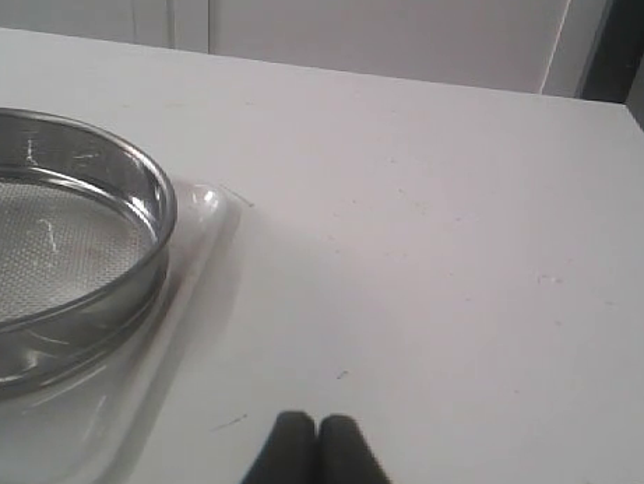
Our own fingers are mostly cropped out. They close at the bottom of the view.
Ignoring sideways offset, the sieve at pixel (21, 224) is ahead of the fingertips along the gripper's axis by 295 millimeters.
The lateral shift required before the jaws line up with the sieve at pixel (21, 224) is 170 millimeters to the left.
